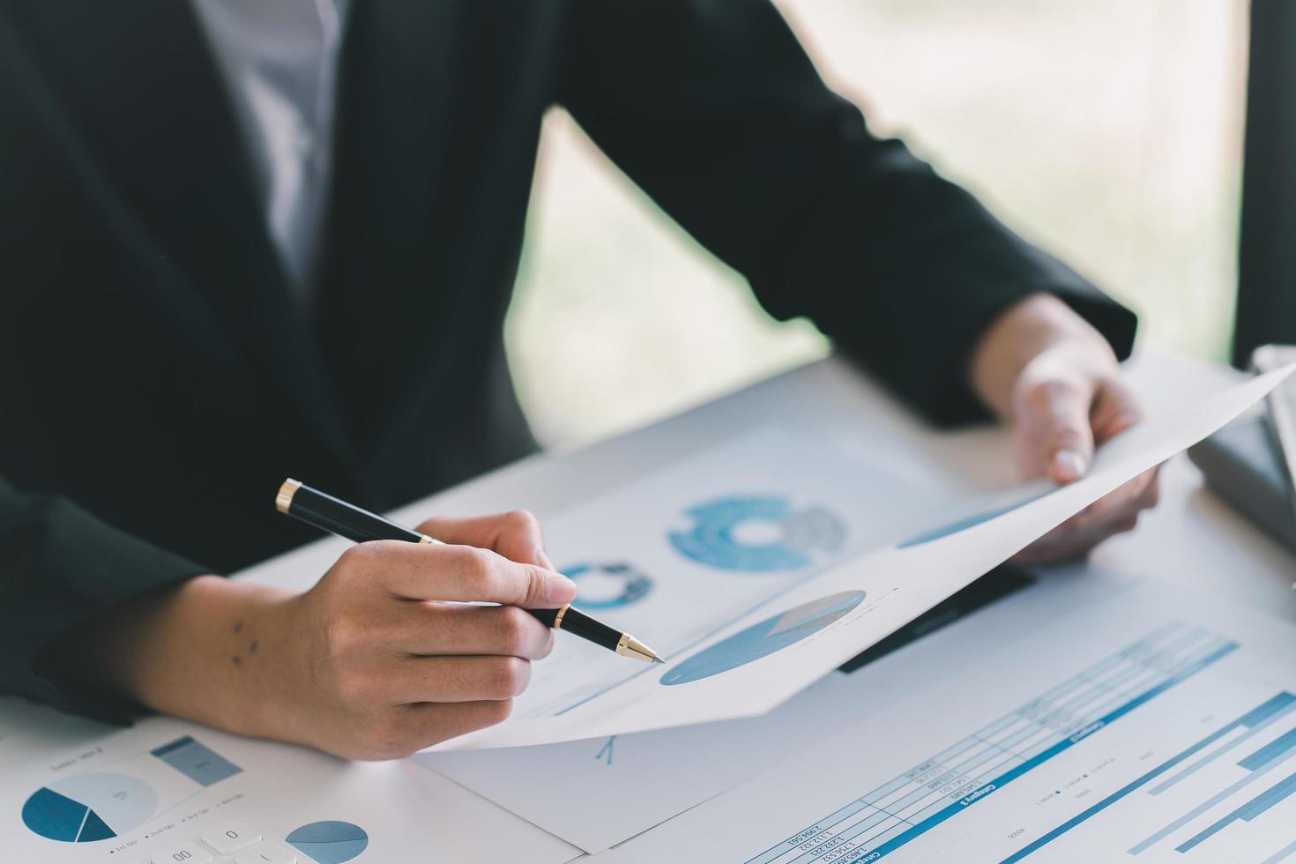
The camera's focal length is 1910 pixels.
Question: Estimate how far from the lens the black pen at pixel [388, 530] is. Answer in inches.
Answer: 23

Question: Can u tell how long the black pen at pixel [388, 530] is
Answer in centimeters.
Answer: 13

